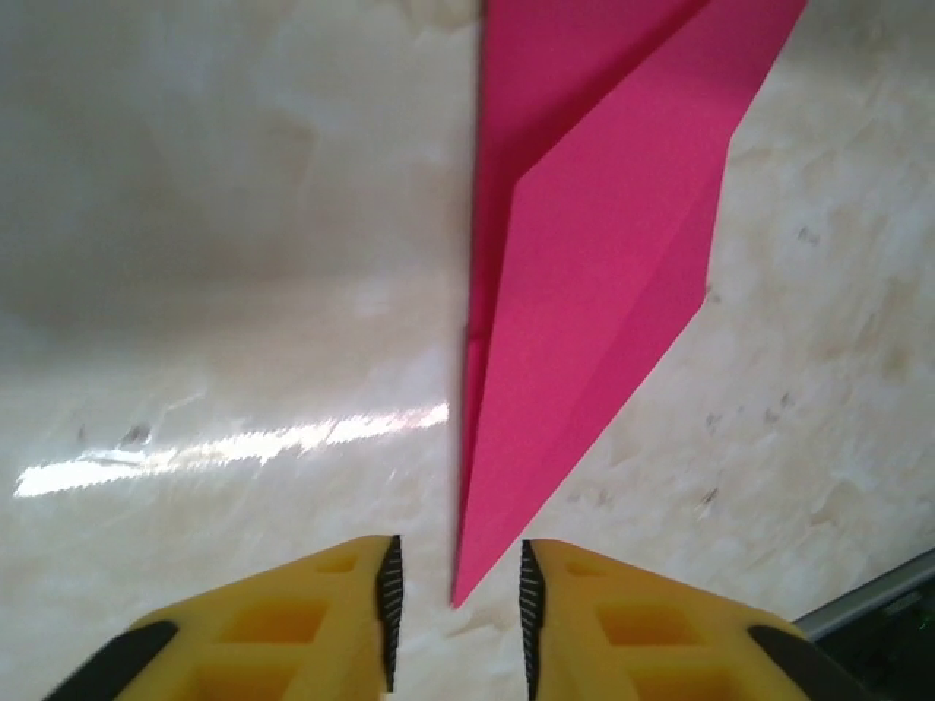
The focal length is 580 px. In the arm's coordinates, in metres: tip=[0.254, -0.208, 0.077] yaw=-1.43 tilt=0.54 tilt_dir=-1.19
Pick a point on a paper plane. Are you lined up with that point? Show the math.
Paper plane: at (601, 278)
Where the gripper would land: (335, 417)
Error right in the picture ≈ 0.080 m
Error up in the picture ≈ 0.030 m
Picture right, in the arm's axes = (cos(yaw), sin(yaw)) = (cos(-1.43), sin(-1.43)) = (0.140, -0.990)
Picture up, in the arm's axes = (-sin(yaw), cos(yaw)) = (0.990, 0.140)
Move = error right * picture right + error up * picture up = 0.080 * (0.140, -0.990) + 0.030 * (0.990, 0.140) = (0.041, -0.075) m
Target = tip + move = (0.254, -0.208) + (0.041, -0.075) = (0.295, -0.283) m
Distance to move = sqrt(0.041^2 + (-0.075)^2) = 0.085 m
Lined up (within 0.02 m)? 0.085 >= 0.02, so no
